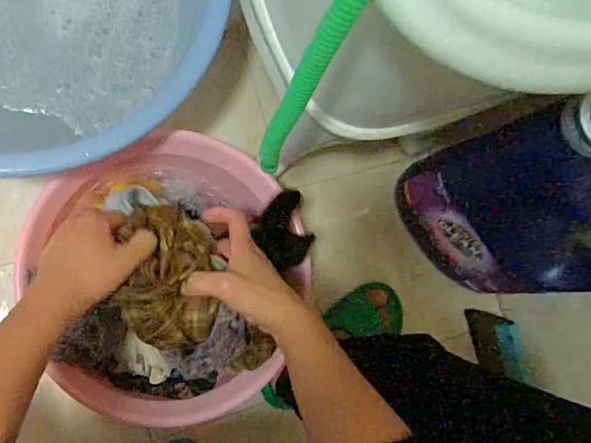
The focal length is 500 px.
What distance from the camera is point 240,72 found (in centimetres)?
73.7

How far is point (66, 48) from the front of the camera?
2.076 ft

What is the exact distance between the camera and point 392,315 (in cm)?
76.6

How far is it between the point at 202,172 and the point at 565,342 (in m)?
0.562

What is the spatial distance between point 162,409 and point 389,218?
49.4 cm

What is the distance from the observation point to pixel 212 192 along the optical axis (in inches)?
27.25

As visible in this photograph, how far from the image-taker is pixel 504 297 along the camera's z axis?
0.849 metres

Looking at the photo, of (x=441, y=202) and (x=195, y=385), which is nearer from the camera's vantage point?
(x=195, y=385)

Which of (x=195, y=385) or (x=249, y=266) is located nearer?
(x=249, y=266)

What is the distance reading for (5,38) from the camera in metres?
0.609

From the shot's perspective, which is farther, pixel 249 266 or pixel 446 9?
pixel 249 266

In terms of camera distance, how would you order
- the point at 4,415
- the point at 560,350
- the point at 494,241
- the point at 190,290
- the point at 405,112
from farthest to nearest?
the point at 560,350 > the point at 494,241 > the point at 405,112 > the point at 190,290 > the point at 4,415

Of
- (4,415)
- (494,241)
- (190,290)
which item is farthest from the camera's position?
(494,241)

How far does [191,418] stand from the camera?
563 millimetres

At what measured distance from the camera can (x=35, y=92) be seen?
2.015ft

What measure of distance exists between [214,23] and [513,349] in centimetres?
62.6

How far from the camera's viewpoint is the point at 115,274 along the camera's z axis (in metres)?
0.414

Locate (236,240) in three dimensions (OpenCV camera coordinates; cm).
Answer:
(-6.0, 2.0, 48.0)

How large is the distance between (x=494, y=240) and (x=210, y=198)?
1.226 ft

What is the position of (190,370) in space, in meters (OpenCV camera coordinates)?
(-0.113, 0.159, 0.507)

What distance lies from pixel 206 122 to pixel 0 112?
29.0 cm

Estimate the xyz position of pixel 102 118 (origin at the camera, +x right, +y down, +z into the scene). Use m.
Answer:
(-0.258, -0.137, 0.633)

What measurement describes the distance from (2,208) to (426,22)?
583 mm
